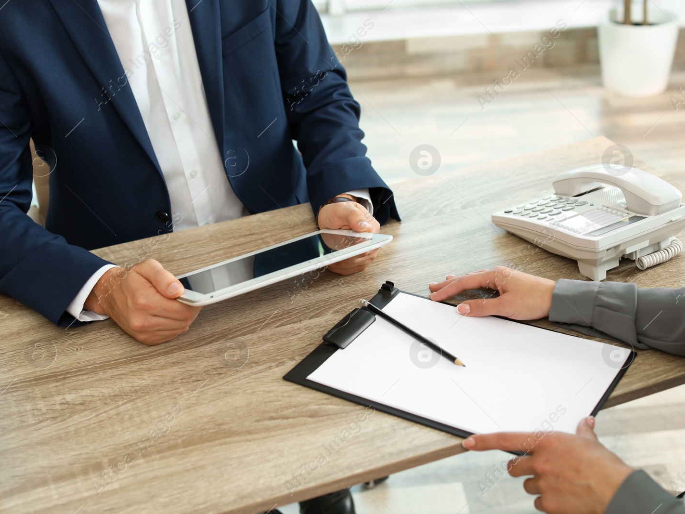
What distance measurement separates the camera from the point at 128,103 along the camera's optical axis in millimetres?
1361

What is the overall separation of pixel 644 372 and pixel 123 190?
1200mm

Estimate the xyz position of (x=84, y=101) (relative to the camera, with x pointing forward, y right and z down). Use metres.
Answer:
(1.37, -0.58, -0.35)

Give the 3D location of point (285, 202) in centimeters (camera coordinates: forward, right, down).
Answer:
(174, -16, -15)

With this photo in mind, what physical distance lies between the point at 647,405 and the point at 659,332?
1.21 metres

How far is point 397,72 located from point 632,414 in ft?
11.0

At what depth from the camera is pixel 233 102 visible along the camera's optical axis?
1.54 metres

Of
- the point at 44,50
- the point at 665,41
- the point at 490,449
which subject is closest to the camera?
the point at 490,449

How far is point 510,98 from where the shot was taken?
14.0 feet

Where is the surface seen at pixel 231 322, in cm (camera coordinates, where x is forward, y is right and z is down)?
(109, -20, 12)

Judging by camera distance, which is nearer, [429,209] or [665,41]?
[429,209]

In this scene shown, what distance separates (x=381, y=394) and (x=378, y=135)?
3.19 meters

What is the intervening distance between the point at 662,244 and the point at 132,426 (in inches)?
38.4

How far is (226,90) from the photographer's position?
153 centimetres

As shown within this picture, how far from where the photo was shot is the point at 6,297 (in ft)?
3.93

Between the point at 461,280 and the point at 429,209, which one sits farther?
the point at 429,209

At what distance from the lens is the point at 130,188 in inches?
59.2

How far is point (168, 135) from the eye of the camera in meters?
1.52

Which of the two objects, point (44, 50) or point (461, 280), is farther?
point (44, 50)

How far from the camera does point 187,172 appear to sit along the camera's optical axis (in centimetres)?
157

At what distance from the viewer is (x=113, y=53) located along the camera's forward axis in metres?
1.33

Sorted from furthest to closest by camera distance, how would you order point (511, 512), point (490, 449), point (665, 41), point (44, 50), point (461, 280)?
point (665, 41), point (511, 512), point (44, 50), point (461, 280), point (490, 449)

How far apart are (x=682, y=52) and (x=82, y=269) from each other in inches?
188
